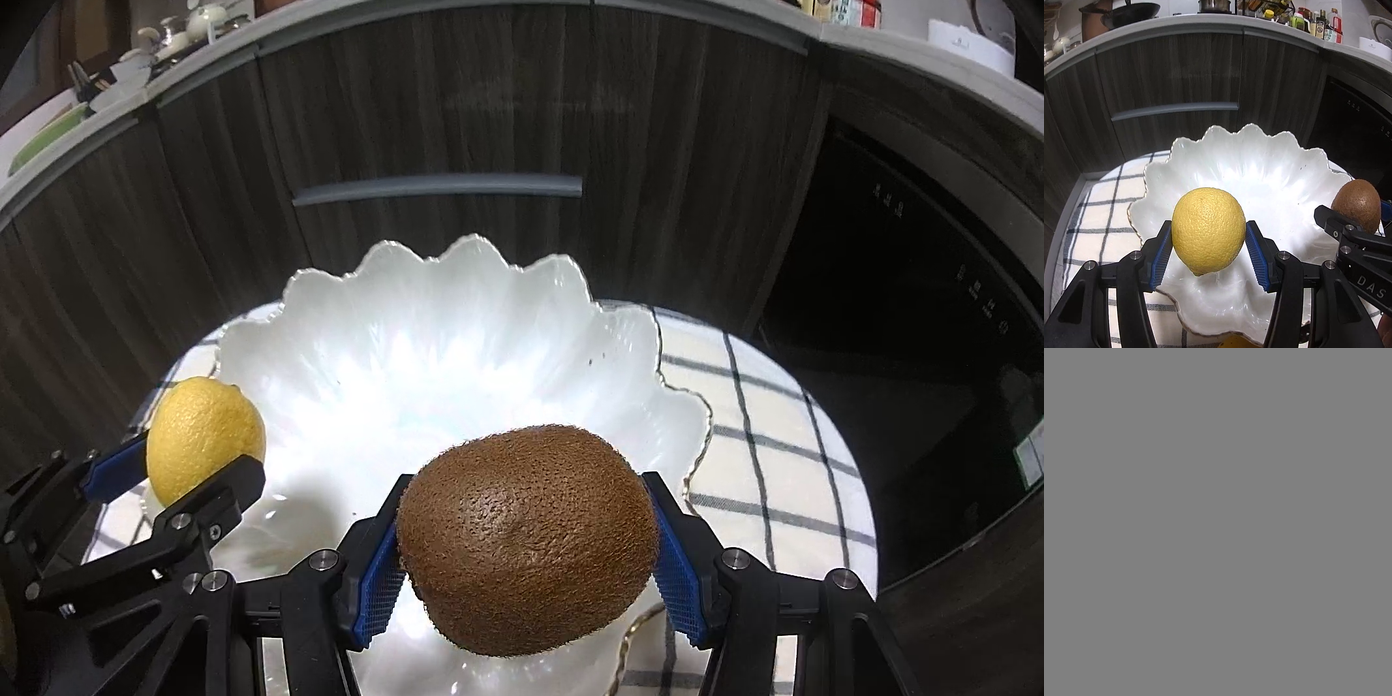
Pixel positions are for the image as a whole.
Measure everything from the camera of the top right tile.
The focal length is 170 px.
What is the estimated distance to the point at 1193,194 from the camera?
0.11 metres

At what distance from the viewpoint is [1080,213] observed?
0.670ft

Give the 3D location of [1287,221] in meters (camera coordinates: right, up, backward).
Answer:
(0.100, -0.067, -0.214)

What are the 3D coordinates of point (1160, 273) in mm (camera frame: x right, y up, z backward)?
(-28, -49, -68)

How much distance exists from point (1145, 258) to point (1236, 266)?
0.13 meters

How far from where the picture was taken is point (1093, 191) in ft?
0.79

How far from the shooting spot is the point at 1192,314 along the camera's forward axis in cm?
9.3

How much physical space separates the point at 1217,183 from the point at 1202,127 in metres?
0.54

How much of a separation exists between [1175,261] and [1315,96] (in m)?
0.86

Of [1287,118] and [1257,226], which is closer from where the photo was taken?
[1257,226]

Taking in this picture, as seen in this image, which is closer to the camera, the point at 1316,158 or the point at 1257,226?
the point at 1257,226

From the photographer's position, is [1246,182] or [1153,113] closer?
[1246,182]

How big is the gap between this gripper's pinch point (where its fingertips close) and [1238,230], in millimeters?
36

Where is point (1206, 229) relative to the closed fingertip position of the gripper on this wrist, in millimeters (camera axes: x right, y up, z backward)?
(1, 9, 37)

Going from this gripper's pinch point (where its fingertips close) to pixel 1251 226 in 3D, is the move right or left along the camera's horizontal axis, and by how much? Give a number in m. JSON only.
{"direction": "right", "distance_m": 0.029}

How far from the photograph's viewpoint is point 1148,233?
0.488 feet

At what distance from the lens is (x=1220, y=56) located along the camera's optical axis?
1.705 feet

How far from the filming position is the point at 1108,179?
26.4cm

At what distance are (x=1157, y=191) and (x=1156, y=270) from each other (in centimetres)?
13.6

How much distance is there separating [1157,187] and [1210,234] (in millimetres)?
124

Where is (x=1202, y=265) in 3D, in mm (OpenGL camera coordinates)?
(-9, -56, -89)

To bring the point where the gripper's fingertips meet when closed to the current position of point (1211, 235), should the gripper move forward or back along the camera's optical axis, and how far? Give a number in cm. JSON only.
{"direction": "back", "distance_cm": 3.8}

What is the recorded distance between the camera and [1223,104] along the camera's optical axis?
670mm

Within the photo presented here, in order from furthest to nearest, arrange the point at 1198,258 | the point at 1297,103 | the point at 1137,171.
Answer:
the point at 1297,103, the point at 1137,171, the point at 1198,258

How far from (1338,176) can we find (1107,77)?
0.81 metres

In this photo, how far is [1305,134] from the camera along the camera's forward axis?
79.7cm

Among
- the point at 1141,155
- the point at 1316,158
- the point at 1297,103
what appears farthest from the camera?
the point at 1141,155
